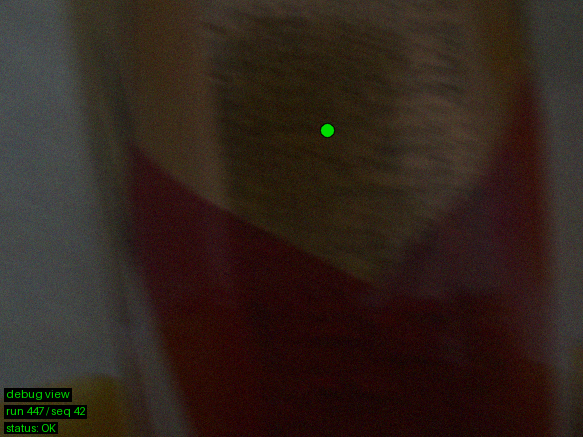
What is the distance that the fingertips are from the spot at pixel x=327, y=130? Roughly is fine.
~5 centimeters
